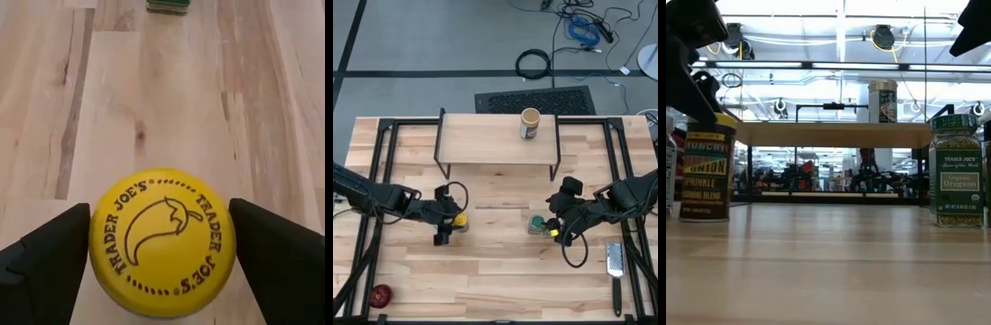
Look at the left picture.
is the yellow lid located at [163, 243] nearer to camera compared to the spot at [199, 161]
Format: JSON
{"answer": true}
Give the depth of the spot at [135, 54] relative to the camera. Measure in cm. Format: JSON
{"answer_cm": 26.3}
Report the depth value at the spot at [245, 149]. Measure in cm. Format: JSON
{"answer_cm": 23.2}
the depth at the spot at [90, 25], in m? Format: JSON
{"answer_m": 0.274}
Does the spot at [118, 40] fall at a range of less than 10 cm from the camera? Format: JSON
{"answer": false}
